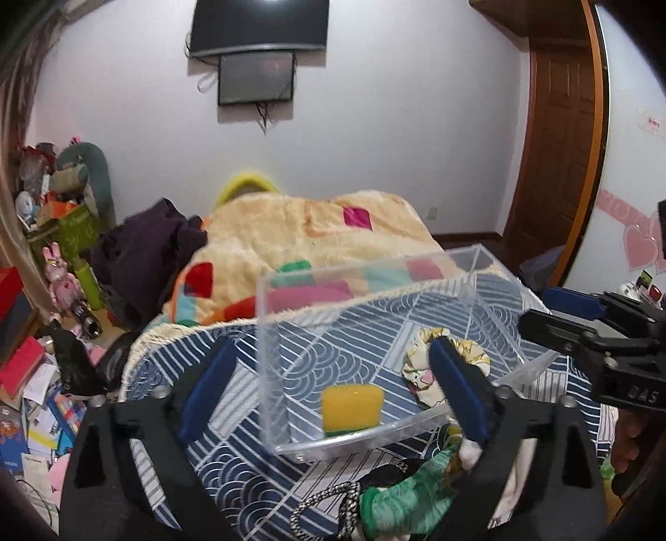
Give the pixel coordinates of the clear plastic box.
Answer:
(267, 333)

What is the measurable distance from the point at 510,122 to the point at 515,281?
222.6 centimetres

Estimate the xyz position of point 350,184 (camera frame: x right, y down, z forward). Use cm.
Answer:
(10.4, -53.1, 153.2)

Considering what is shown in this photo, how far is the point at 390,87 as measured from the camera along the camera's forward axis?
1.229 m

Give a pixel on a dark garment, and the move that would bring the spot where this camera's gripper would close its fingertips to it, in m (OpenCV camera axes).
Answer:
(145, 249), offset (-0.443, -0.081, 0.351)

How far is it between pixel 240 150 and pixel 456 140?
1451mm

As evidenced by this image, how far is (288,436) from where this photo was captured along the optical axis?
16.8cm

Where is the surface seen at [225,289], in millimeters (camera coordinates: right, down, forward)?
(-236, 45, 523)

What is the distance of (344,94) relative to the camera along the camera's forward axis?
3.968ft

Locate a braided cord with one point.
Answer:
(320, 506)

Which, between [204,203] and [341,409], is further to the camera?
[204,203]

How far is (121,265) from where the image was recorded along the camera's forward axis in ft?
1.507

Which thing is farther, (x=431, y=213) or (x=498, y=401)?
(x=431, y=213)

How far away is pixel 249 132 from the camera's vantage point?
120.5 cm

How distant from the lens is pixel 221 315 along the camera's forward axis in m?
0.400

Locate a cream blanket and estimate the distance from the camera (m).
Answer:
[299, 233], 0.659 m

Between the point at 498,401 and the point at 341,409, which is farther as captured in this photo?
the point at 341,409

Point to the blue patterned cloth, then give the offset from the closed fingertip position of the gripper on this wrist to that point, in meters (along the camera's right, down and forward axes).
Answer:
(233,479), offset (-0.080, 0.133, 0.011)

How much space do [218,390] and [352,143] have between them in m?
1.533

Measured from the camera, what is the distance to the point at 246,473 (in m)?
0.147

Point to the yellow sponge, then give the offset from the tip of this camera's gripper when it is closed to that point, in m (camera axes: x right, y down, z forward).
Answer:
(352, 408), offset (0.012, 0.050, 0.009)

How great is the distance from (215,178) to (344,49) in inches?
41.68

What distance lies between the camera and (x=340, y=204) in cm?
76.2
